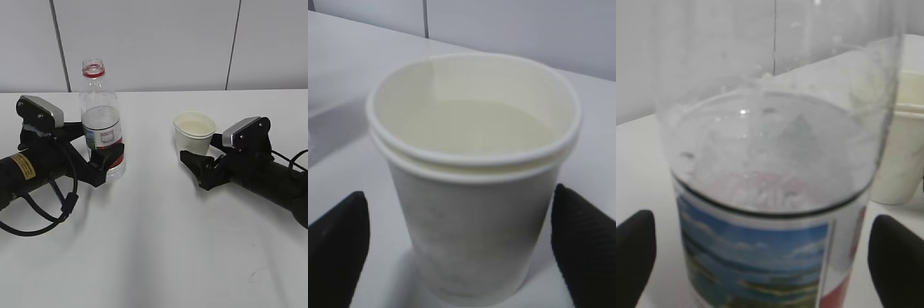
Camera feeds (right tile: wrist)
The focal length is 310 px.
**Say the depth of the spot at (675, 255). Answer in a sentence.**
The spot at (675, 255) appears at a camera distance of 19.8 centimetres.

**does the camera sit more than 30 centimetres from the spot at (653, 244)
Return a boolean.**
False

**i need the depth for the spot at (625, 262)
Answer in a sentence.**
The depth of the spot at (625, 262) is 9.3 centimetres.

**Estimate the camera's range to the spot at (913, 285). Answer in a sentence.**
The distance between the lens and the spot at (913, 285) is 9.1 centimetres.

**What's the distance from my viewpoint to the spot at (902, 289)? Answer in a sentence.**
The z-distance from the camera to the spot at (902, 289) is 9.7 centimetres.

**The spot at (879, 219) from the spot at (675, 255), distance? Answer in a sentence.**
The straight-line distance between the spot at (879, 219) and the spot at (675, 255) is 13.5 centimetres.

